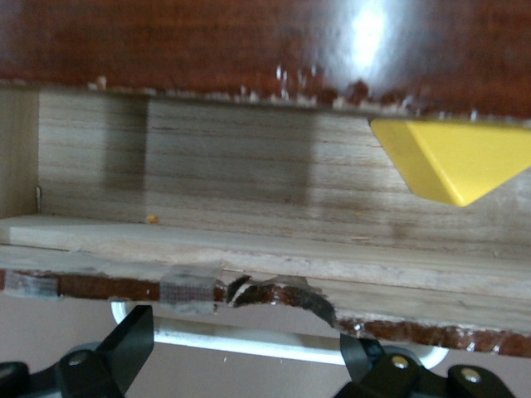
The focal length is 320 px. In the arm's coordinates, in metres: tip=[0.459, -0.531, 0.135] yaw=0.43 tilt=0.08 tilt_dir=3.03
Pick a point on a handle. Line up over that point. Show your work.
Handle: pixel (249, 343)
Spot straight below the gripper: (247, 324)
Offset right in the picture ~ 0.001 m
Offset up in the picture ~ -0.007 m
Picture right, in the arm's axes = (cos(yaw), sin(yaw)) = (cos(0.43), sin(0.43)) = (0.909, 0.417)
Picture up, in the arm's axes = (-sin(yaw), cos(yaw)) = (-0.417, 0.909)
Move = offset right * picture right + offset up * picture up = 0.001 * (0.909, 0.417) + (-0.007) * (-0.417, 0.909) = (0.004, -0.006) m
Goal = tip + move = (0.459, -0.531) + (0.004, -0.006) = (0.463, -0.537) m
Length of the move = sqrt(0.004**2 + (-0.006)**2) = 0.007 m
Already lined up (within 0.02 m)? 0.007 < 0.02, so yes
